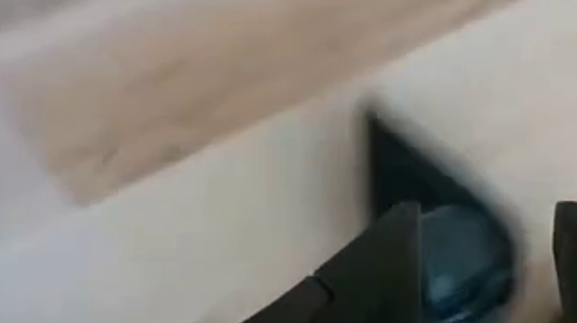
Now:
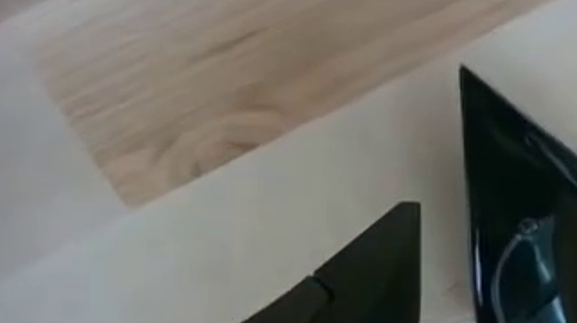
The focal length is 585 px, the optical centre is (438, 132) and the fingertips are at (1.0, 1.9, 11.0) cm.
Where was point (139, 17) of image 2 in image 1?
[90, 47]
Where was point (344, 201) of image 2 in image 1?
[257, 204]
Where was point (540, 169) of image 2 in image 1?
[424, 178]
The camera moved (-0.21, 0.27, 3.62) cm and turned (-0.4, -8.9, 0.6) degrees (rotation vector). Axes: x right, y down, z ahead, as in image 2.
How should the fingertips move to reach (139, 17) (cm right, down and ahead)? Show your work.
Same point in image 1: (90, 47)
Lens distortion: small
With the camera's turn undone = (90, 47) rotated by (0.4, 8.9, -0.6) degrees = (202, 52)
Shift in x = 202 − 139 = 63 px
Pixels from centre = 202 − 438 = -236 px
Depth = (focal length × move right − pixels from centre × move ahead) / shift = (585 × (-0.21) − (-236) × 3.62) / 63 = (-122.85 − (-854.32)) / 63 = 731.47 / 63 = 11.6 cm
Right of the camera = (x − centre x) × depth / focal length = (139 − 438) × 11.6 / 585 = -5.9 cm
Down from the camera = (y − centre y) × depth / focal length = (17 − 132) × 11.6 / 585 = -2.3 cm
From the fingertips = (right, down, depth) − fingertips = (-5.9, -2.3, 11.6) − (1.0, 1.9, 11.0) = (-6.9, -4.2, 0.6) cm
Is that point where the fingertips would close? no
